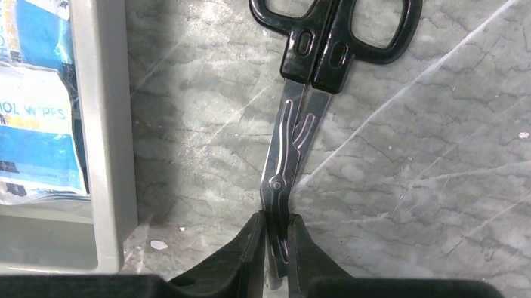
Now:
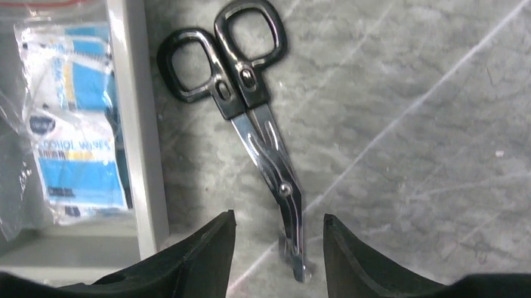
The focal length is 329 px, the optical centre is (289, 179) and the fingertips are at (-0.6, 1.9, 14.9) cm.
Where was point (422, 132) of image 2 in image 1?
[435, 104]
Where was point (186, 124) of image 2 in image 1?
[142, 78]
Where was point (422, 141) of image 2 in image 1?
[434, 115]
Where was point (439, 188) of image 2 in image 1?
[449, 173]
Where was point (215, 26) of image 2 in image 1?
out of view
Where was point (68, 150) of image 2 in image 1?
[9, 114]
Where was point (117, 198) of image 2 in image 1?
[73, 179]
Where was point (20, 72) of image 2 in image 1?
out of view
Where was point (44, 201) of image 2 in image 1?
out of view
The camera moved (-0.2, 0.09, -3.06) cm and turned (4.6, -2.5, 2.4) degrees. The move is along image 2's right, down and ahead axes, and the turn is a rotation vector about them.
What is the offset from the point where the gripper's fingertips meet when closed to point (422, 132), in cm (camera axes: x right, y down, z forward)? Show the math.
Match in image 1: (435, 104)
Lens distortion: small
With the camera's turn undone = (435, 104) rotated by (-4.6, 2.5, -2.4) degrees = (447, 124)
Disparity in x = 447 - 422 = 25 px
Pixels from centre = 447 - 289 = 158 px
Depth = (focal length × move right - pixels from centre × move ahead) / disparity = (329 × (-0.2) - 158 × (-3.06)) / 25 = (-65.8 - (-483.48)) / 25 = 417.68 / 25 = 16.7 cm
Right of the camera = (x - centre x) × depth / focal length = (422 - 289) × 16.7 / 329 = 6.8 cm
Down from the camera = (y - centre y) × depth / focal length = (132 - 179) × 16.7 / 329 = -2.4 cm
From the fingertips = (right, down, depth) - fingertips = (6.8, -2.4, 16.7) - (-0.6, 1.9, 14.9) = (7.4, -4.3, 1.8) cm
Between the fingers? no
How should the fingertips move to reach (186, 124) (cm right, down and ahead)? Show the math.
Match in image 1: (142, 78)
Lens distortion: small
With the camera's turn undone = (142, 78) rotated by (-4.6, 2.5, -2.4) degrees = (158, 113)
Disparity in x = 158 - 186 = -28 px
Pixels from centre = 158 - 289 = -131 px
Depth = (focal length × move right - pixels from centre × move ahead) / disparity = (329 × (-0.2) - (-131) × (-3.06)) / (-28) = (-65.8 - 400.86) / (-28) = -466.66 / (-28) = 16.7 cm
Right of the camera = (x - centre x) × depth / focal length = (186 - 289) × 16.7 / 329 = -5.2 cm
Down from the camera = (y - centre y) × depth / focal length = (124 - 179) × 16.7 / 329 = -2.8 cm
From the fingertips = (right, down, depth) - fingertips = (-5.2, -2.8, 16.7) - (-0.6, 1.9, 14.9) = (-4.6, -4.7, 1.8) cm
Between the fingers? no
